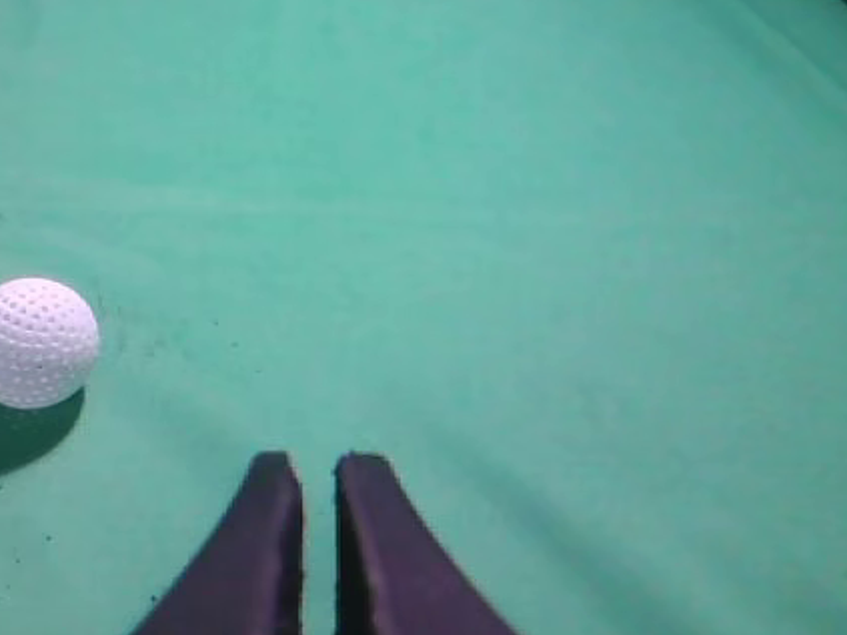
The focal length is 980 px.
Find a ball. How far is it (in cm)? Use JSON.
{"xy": [31, 329], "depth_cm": 29.0}
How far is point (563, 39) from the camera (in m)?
0.509
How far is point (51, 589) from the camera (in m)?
0.262
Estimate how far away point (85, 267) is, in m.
0.367
